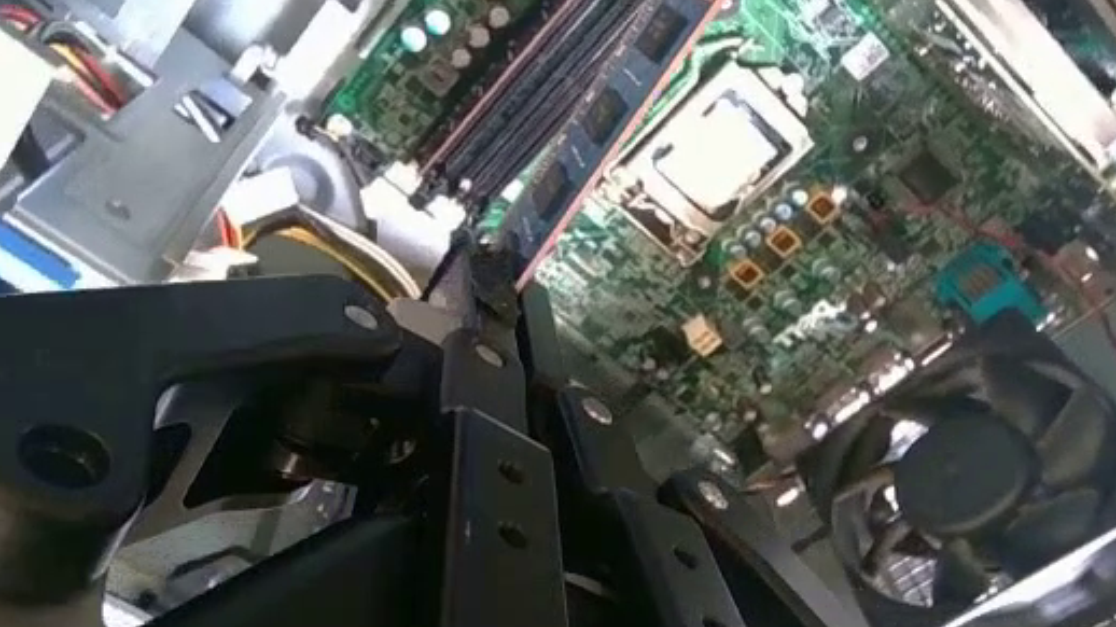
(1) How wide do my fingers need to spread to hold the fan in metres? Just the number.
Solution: 0.091
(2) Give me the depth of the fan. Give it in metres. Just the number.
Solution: 0.260
